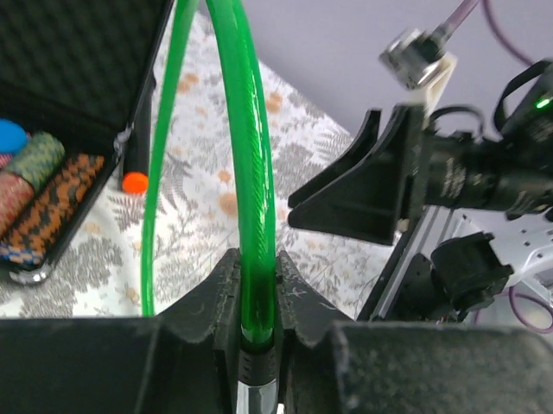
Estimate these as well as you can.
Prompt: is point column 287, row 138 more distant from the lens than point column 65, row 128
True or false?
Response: true

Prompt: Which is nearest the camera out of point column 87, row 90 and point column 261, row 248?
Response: point column 261, row 248

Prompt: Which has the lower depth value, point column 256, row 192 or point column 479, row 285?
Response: point column 256, row 192

